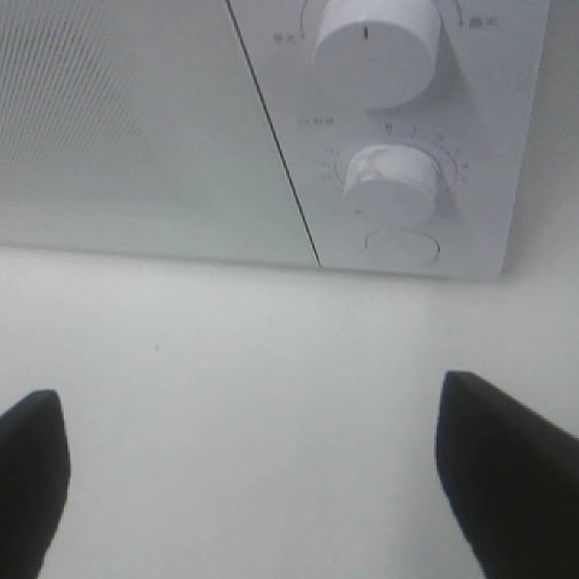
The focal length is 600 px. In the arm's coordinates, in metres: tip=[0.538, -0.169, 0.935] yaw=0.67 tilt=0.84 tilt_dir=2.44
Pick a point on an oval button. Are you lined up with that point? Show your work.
Oval button: pixel (404, 246)
Going straight down, the gripper lands at: (314, 508)
Error right in the picture ≈ 0.054 m
Error up in the picture ≈ 0.109 m
Picture right, in the arm's axes = (cos(yaw), sin(yaw)) = (cos(0.67), sin(0.67)) = (0.784, 0.621)
Picture up, in the arm's axes = (-sin(yaw), cos(yaw)) = (-0.621, 0.784)
Move = error right × picture right + error up × picture up = 0.054 × (0.784, 0.621) + 0.109 × (-0.621, 0.784) = (-0.025, 0.119) m
Target = tip + move = (0.538, -0.169) + (-0.025, 0.119) = (0.513, -0.050) m
Length of the move = √((-0.025)² + 0.119²) = 0.122 m
Lined up (within 0.02 m)? 0.122 ≥ 0.02, so no
